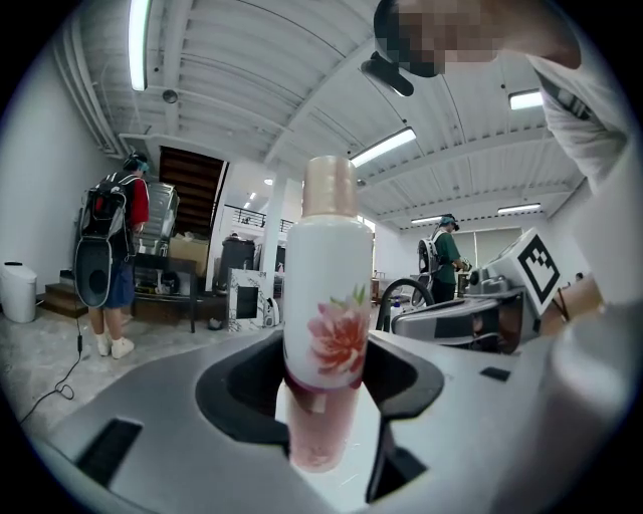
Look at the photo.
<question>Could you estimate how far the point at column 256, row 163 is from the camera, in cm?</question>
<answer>237.6 cm.</answer>
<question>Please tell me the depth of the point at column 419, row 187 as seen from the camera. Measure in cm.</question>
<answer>299.6 cm.</answer>
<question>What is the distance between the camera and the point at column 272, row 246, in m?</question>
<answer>2.573 m.</answer>
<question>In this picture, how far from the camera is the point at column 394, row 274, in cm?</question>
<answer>528.4 cm.</answer>
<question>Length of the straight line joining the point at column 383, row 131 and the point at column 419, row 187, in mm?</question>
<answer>1854 mm.</answer>
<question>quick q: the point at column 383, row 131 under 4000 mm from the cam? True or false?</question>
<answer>True.</answer>
